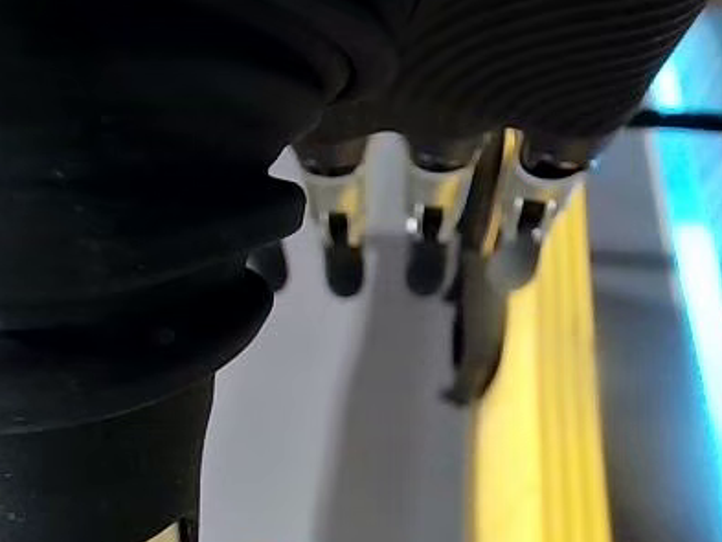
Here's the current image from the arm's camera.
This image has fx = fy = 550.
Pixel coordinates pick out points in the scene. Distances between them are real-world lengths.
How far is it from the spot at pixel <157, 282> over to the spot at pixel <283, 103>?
Around 2.4 centimeters, point to point.
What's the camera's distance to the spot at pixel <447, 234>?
16.5 centimeters from the camera.
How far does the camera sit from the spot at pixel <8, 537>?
Maybe 5.6 centimeters.
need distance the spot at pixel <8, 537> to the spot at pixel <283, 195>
Approximately 5.0 centimeters.
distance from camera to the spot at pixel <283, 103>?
The depth is 6.3 centimeters.
